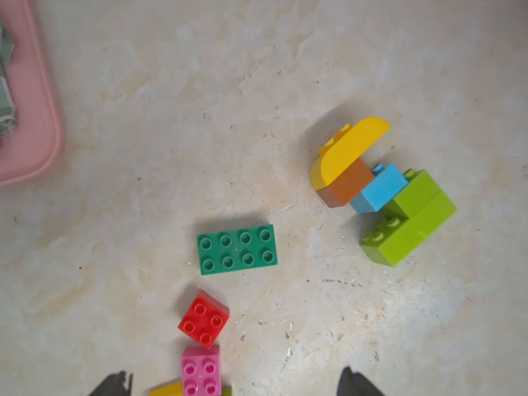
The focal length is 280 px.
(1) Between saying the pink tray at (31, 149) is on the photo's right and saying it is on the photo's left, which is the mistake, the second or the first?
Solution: the first
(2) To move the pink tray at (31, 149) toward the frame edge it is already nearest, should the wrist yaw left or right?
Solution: right
